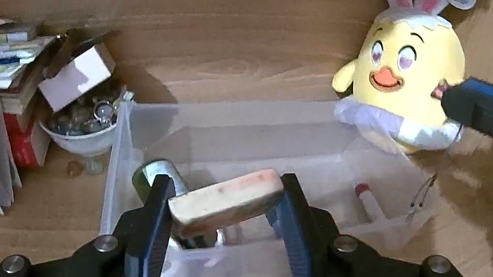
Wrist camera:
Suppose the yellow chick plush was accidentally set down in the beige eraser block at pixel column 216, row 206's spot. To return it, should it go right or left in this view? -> Right.
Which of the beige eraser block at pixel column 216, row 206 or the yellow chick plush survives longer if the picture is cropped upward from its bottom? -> The yellow chick plush.
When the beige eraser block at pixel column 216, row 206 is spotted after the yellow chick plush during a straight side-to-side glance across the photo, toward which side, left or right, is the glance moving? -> Left.
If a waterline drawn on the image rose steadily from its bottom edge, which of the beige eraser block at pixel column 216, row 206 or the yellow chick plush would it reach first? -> The beige eraser block.
